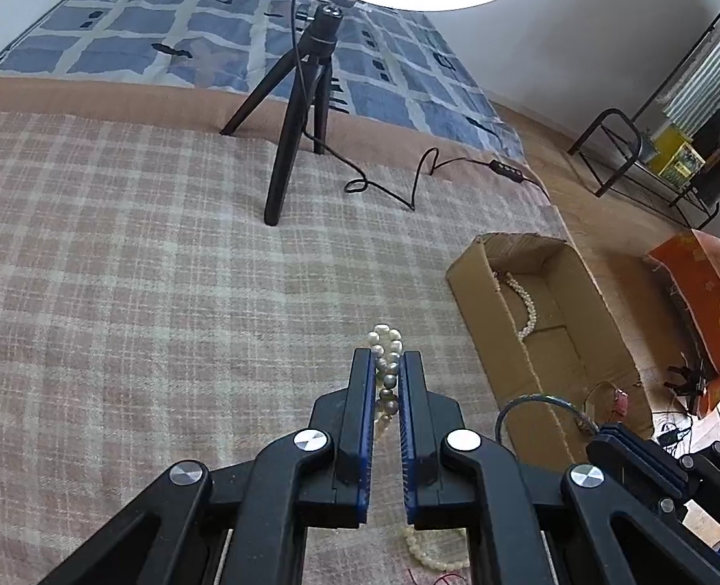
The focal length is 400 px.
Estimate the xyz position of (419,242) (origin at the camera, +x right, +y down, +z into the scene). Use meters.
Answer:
(0.064, -0.055, 0.433)

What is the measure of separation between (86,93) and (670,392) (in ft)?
5.491

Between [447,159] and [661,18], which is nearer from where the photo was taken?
[447,159]

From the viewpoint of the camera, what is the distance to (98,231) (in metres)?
0.285

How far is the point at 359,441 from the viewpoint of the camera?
85 millimetres

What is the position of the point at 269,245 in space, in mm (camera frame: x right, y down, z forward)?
(-82, -42, 353)

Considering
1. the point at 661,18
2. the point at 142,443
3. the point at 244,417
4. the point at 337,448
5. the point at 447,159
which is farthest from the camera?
the point at 661,18

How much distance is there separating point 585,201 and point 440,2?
1.593m

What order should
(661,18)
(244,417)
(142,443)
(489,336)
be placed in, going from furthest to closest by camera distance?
(661,18), (489,336), (244,417), (142,443)

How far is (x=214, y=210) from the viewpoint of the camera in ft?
1.144

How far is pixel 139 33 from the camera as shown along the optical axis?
476 mm

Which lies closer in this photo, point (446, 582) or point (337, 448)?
point (337, 448)

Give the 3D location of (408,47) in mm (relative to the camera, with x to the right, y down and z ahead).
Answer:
(115, -607, 857)

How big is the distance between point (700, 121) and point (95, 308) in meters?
2.472

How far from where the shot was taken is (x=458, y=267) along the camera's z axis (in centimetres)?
39.6

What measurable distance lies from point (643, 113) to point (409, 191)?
2029 millimetres

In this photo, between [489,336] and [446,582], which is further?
[489,336]

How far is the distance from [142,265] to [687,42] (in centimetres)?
263.9

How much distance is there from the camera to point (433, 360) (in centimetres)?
35.1

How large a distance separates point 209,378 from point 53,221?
7.78 inches

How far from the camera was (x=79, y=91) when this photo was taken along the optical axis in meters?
0.345

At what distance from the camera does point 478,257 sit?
1.189ft

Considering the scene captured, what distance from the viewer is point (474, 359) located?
0.371 m
